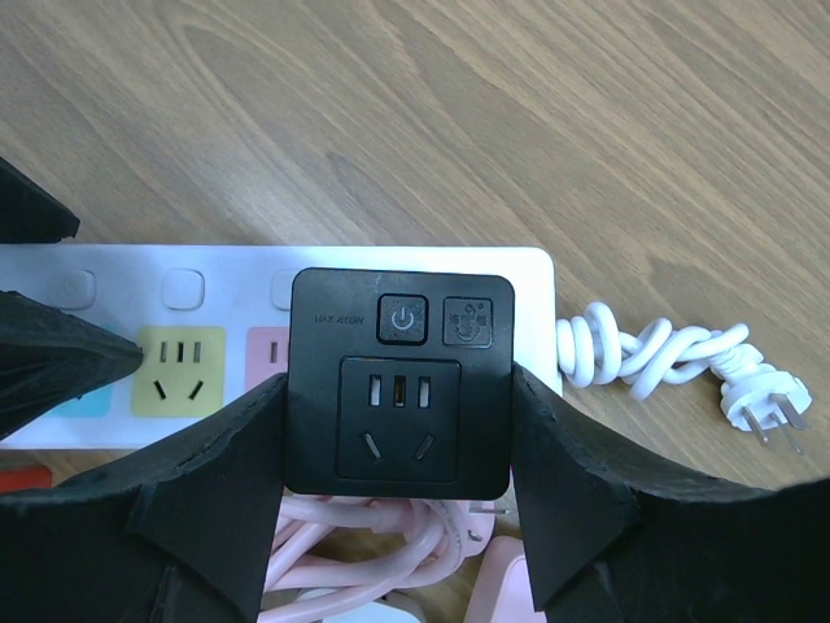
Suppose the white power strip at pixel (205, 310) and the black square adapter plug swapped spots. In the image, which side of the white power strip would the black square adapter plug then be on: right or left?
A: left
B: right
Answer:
A
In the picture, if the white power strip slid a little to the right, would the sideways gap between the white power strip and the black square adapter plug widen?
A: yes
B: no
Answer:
B
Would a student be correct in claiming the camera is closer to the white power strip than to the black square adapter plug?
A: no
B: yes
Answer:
A
